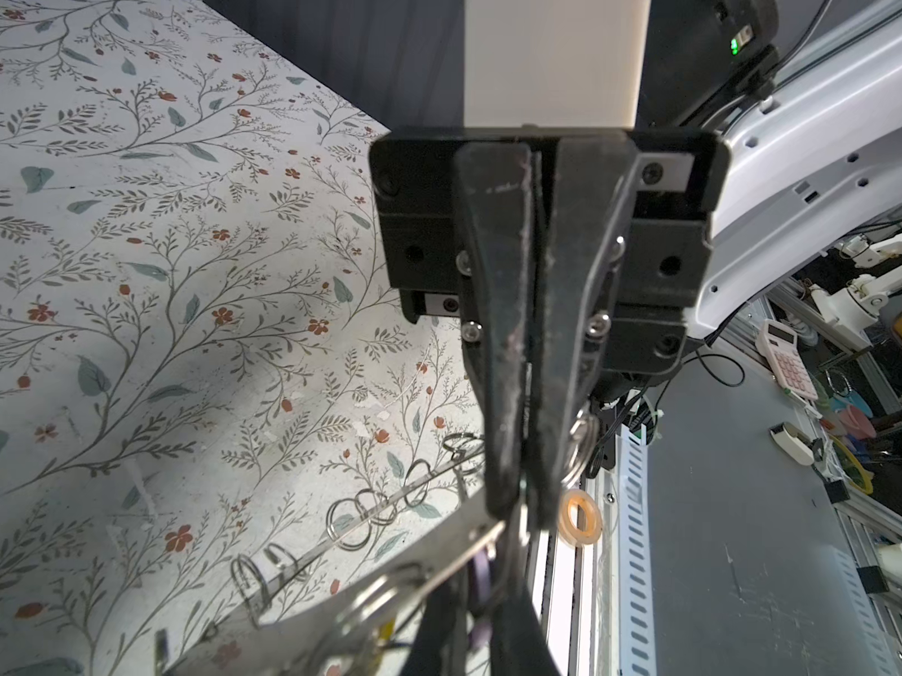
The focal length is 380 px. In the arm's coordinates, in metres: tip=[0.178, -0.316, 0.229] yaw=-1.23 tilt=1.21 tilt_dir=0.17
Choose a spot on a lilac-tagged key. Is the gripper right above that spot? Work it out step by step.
Lilac-tagged key: at (483, 585)
Going straight down, the gripper lands at: (336, 638)
Offset right in the picture ≈ -0.007 m, ignoring height (the point only appears right of the landing spot because of the viewpoint)
Offset up in the picture ≈ -0.009 m, ignoring height (the point only appears above the landing spot because of the viewpoint)
Picture right, in the arm's axes = (cos(yaw), sin(yaw)) = (cos(-1.23), sin(-1.23)) = (0.334, -0.942)
Picture up, in the arm's axes = (-sin(yaw), cos(yaw)) = (0.942, 0.334)
Move = offset right · picture right + offset up · picture up = -0.007 · (0.334, -0.942) + (-0.009) · (0.942, 0.334) = (-0.011, 0.004) m
Goal = tip + move = (0.178, -0.316) + (-0.011, 0.004) = (0.167, -0.312) m
Length of the move = √((-0.011)² + 0.004²) = 0.012 m
Lined up (within 0.02 m)? 0.012 < 0.02, so yes
